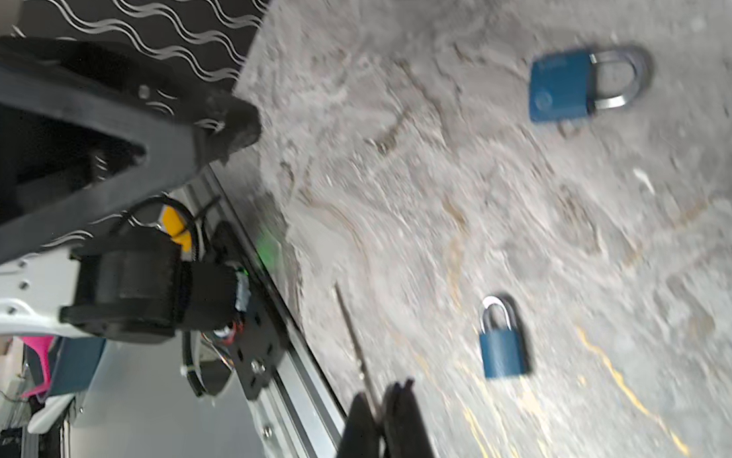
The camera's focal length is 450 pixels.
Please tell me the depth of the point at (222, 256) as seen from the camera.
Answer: 516mm
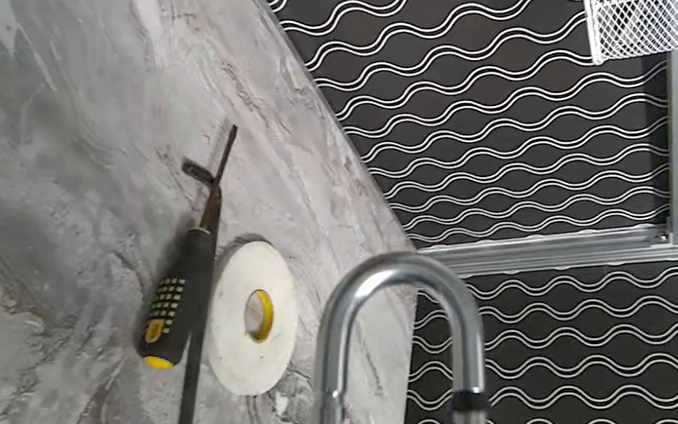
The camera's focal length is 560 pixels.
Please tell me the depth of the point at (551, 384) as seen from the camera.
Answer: 752mm
